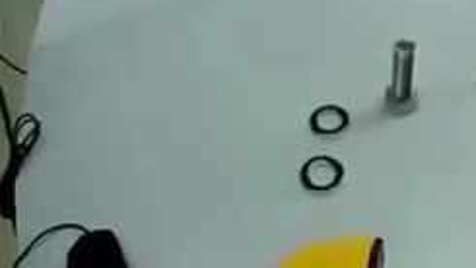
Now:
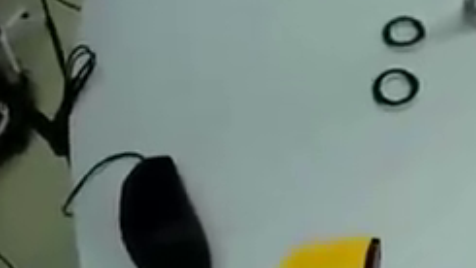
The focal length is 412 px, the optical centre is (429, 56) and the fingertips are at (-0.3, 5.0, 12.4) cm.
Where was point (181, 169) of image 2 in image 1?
[123, 243]
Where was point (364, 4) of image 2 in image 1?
[293, 91]
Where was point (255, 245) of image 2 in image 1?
out of view
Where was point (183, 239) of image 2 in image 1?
out of view
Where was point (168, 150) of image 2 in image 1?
[109, 224]
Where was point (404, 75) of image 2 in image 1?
[330, 162]
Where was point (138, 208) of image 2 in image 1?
out of view
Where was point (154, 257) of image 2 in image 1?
out of view
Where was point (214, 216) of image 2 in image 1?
out of view
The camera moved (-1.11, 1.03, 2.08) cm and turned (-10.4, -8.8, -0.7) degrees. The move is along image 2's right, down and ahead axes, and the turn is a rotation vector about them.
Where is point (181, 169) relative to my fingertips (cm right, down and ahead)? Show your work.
In image 1: (123, 243)
Lens distortion: too large to triangulate
Estimated depth ≈ 26.7 cm
Right of the camera ≈ -19.1 cm
Down from the camera ≈ 8.7 cm
Offset = (right, down, depth) − fingertips = (-19.1, 8.7, 26.7) − (-0.3, 5.0, 12.4) = (-18.8, 3.7, 14.3) cm
Is that point where the fingertips would close? no
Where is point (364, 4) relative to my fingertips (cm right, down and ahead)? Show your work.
In image 1: (293, 91)
Lens distortion: too large to triangulate
Estimated depth ≈ 36.9 cm
Right of the camera = (x − centre x) × depth / focal length = (364 − 429) × 36.9 / 412 = -5.8 cm
Down from the camera = (y − centre y) × depth / focal length = (4 − 56) × 36.9 / 412 = -4.7 cm
Offset = (right, down, depth) − fingertips = (-5.8, -4.7, 36.9) − (-0.3, 5.0, 12.4) = (-5.5, -9.7, 24.5) cm
Is that point where the fingertips would close? no
